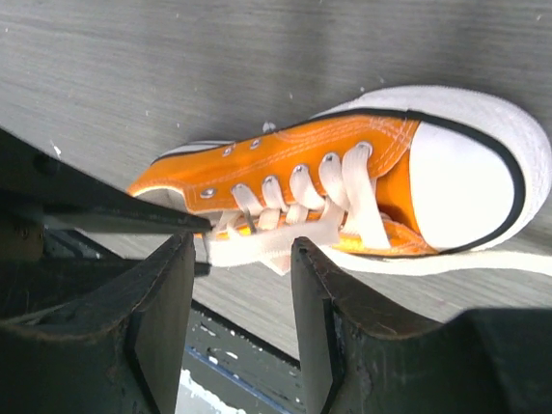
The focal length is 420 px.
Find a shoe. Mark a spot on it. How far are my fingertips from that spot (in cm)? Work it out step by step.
Where the fingertips would meet: pixel (240, 240), depth ≈ 14.9 cm
Shoe: pixel (410, 175), depth ≈ 17.8 cm
Forward = object depth − fingertip depth = 17.8 − 14.9 = 2.9 cm
Right of the fingertips ≈ 7.2 cm
Down from the fingertips ≈ -2.5 cm
Total distance = √(forward² + right² + down²) = √(2.9² + 7.2² + (-2.5)²) = 8.2 cm
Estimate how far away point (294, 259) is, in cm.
12.3
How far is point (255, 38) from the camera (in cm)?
25.1
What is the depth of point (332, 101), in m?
0.24
